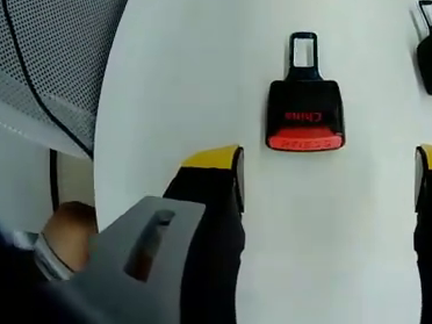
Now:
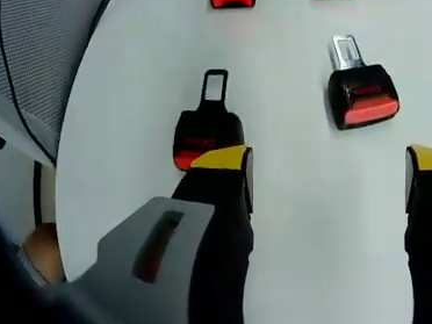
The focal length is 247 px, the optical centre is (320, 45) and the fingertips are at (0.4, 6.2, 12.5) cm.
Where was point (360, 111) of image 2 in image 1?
out of view
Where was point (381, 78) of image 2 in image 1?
out of view
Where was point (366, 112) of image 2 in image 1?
out of view
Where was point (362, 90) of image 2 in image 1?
out of view
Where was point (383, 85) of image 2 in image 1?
out of view
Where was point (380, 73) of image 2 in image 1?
out of view
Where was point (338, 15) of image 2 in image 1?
out of view
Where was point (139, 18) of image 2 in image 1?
out of view
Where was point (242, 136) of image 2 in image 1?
[341, 105]
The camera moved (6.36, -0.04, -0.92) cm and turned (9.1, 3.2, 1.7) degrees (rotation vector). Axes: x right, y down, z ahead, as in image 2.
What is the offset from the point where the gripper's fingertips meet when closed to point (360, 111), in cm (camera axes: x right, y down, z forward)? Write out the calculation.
Same point in image 1: out of view, so can't triangulate
Depth ≈ 17.6 cm
Right of the camera ≈ 3.0 cm
Down from the camera ≈ 4.9 cm
Offset = (right, down, depth) - fingertips = (3.0, 4.9, 17.6) - (0.4, 6.2, 12.5) = (2.6, -1.3, 5.1) cm
Between the fingers? no
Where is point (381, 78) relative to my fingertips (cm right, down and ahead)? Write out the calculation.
Same point in image 1: out of view, so can't triangulate
Depth ≈ 19.5 cm
Right of the camera ≈ 5.0 cm
Down from the camera ≈ 2.7 cm
Offset = (right, down, depth) - fingertips = (5.0, 2.7, 19.5) - (0.4, 6.2, 12.5) = (4.6, -3.5, 7.0) cm
Between the fingers? no
